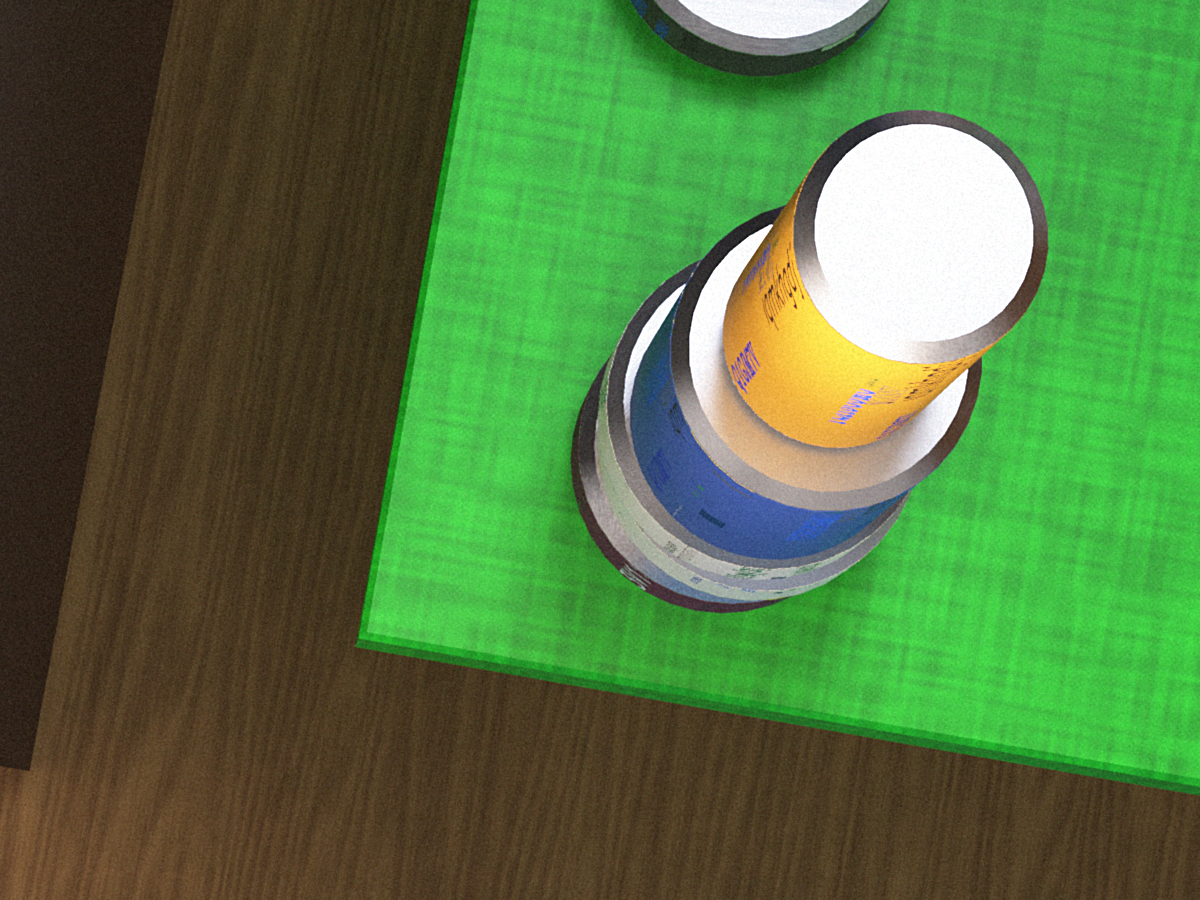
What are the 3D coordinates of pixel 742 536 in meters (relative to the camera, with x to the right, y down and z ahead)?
(0.036, 0.022, 1.098)

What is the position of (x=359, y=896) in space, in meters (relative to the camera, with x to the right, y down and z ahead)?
(-0.107, 0.199, 1.961)

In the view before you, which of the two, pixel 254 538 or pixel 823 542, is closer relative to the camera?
pixel 823 542

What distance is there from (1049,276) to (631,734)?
2.464 feet

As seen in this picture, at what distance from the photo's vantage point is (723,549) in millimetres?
1130

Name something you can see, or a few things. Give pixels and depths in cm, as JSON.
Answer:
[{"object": "can", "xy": [885, 278], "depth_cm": 89.9}]

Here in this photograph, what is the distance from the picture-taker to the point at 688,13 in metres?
1.227

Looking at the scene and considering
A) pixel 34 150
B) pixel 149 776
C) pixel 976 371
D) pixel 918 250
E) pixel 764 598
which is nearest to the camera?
pixel 918 250

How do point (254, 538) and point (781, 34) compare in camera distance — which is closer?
point (781, 34)

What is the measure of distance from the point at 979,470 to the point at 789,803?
29.46 inches

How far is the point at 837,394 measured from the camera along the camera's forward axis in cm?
95.5

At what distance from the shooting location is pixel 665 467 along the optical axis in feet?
3.584

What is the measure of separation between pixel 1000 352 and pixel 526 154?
0.146 metres

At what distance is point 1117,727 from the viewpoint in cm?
124.5

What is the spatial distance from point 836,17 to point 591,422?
13.4cm

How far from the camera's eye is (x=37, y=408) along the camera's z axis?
157.1 cm

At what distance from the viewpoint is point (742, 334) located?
0.992 meters

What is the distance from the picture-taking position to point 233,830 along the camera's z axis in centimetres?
196.0
